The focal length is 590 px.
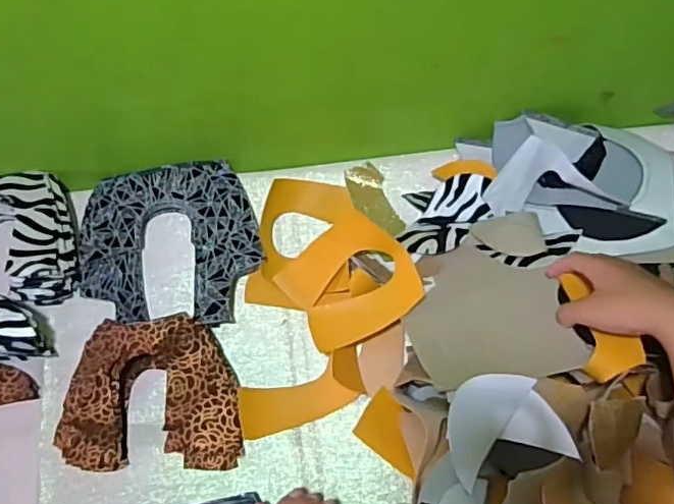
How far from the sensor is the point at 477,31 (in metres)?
0.528

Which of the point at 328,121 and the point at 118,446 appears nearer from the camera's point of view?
the point at 118,446

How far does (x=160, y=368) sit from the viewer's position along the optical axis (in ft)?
1.989

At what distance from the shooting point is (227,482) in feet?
1.884

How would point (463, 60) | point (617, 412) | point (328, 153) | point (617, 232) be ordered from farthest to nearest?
point (328, 153)
point (617, 232)
point (463, 60)
point (617, 412)

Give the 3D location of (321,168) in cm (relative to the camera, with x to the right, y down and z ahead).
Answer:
(-1.8, -9.7, 69.0)

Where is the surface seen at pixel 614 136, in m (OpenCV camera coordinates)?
(0.296, -0.123, 0.654)

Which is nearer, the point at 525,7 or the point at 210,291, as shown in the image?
the point at 525,7

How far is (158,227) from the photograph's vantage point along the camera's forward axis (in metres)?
0.671

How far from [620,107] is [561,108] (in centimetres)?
6.9

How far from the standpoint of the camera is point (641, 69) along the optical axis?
2.031 feet

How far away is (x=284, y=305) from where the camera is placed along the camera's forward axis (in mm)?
631

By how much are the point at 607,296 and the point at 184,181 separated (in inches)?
17.19

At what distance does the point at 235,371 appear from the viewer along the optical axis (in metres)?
0.609

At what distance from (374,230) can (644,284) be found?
246mm

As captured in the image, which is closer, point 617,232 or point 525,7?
point 525,7

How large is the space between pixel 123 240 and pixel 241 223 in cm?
13.1

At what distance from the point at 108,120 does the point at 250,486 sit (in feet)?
1.290

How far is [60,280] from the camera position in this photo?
0.613 meters

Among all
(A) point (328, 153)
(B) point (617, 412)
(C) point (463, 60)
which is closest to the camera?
(B) point (617, 412)

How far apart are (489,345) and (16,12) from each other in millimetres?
481

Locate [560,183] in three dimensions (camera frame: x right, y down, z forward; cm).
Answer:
(24.0, -7.4, 65.5)

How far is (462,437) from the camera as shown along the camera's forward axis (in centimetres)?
48.6
